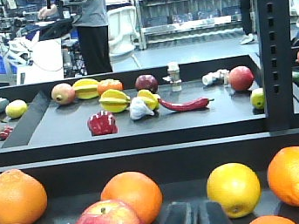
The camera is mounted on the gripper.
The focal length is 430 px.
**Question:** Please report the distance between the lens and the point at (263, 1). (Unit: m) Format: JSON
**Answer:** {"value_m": 0.755}

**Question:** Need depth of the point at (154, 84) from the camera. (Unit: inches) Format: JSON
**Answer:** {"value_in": 58.8}

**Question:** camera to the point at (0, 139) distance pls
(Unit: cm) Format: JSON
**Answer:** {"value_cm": 130.0}

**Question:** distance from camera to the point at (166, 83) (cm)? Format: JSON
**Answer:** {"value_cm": 160.4}

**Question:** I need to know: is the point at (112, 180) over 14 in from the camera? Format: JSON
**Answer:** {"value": true}

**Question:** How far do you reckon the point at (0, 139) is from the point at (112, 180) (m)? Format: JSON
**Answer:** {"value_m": 0.708}

